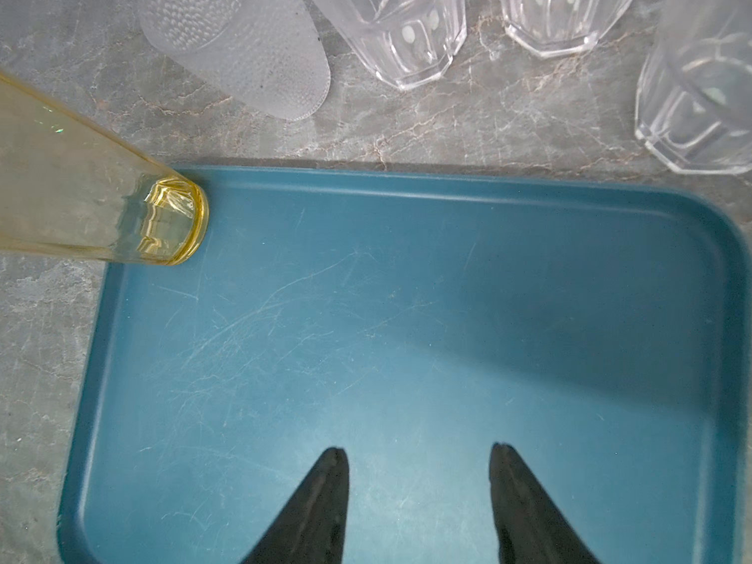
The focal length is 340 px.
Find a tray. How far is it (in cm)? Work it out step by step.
Position in the image: (409, 319)
Opposite edges: (87, 369), (748, 369)
Apparent size = 748 - 87 = 661 px
Physical size ~ 38.9 cm
Depth = focal length * physical size / apparent size = 340 * 38.9 / 661 = 20.0 cm
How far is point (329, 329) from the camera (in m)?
0.20
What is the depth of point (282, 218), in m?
0.22
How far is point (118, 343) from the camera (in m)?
0.25
